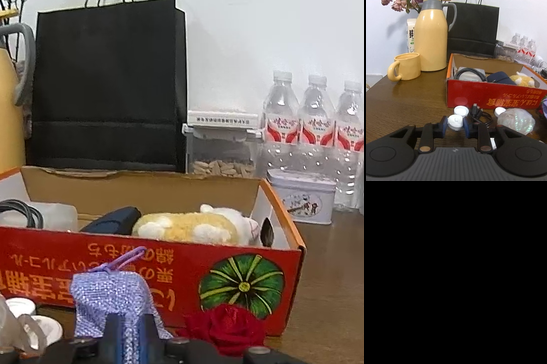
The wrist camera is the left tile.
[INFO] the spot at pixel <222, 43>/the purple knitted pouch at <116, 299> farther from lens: The spot at pixel <222, 43>.
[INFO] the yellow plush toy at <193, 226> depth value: 31.3 cm.
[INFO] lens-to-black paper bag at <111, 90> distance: 56.6 cm.
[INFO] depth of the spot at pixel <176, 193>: 46.2 cm.
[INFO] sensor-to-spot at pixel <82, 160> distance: 59.2 cm.
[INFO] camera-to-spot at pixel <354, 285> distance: 33.7 cm.
